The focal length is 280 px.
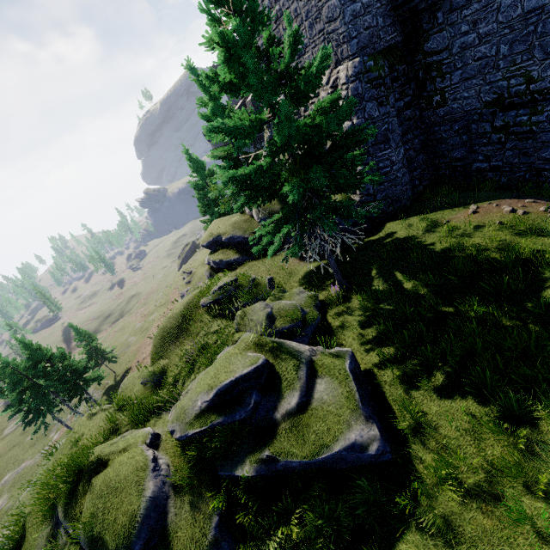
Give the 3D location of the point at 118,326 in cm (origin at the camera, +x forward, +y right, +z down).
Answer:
(7206, -4110, 1340)

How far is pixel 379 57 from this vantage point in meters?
13.7

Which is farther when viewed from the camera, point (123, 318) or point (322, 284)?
point (123, 318)

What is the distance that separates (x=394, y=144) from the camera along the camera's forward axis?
1453 cm

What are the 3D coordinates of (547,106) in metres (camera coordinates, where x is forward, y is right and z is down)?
(11.86, 11.77, -7.25)

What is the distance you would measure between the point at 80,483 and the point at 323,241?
11.3 m

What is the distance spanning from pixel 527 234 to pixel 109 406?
60.7 feet

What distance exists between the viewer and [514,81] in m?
12.4

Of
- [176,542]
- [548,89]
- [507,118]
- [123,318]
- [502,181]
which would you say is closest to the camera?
[176,542]

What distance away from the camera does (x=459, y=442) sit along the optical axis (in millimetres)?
6332

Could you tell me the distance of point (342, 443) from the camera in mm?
6598

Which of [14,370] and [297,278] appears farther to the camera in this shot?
[14,370]

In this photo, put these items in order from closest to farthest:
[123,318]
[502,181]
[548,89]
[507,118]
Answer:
[548,89] < [507,118] < [502,181] < [123,318]

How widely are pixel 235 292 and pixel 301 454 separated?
10270 mm

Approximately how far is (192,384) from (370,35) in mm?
18249

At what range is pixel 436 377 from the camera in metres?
7.66

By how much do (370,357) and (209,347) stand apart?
22.4ft

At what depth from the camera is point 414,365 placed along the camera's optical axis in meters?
8.28

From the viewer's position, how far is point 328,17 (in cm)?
1380

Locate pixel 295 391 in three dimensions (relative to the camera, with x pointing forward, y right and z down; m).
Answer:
(7.83, 0.57, 3.31)

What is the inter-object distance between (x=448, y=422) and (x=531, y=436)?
1.52m

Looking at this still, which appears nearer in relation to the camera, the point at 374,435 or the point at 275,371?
the point at 374,435

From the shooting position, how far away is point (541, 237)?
920 centimetres
